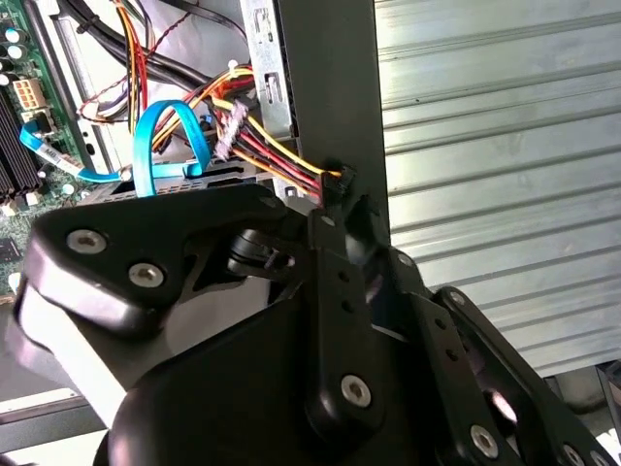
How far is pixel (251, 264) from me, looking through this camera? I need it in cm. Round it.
11 cm
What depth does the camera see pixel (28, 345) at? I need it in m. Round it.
0.07 m
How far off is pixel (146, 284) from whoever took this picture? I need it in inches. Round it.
3 in
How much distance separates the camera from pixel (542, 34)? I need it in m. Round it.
0.32 m
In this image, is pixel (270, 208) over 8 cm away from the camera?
yes
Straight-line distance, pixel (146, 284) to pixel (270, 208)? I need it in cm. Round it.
5 cm
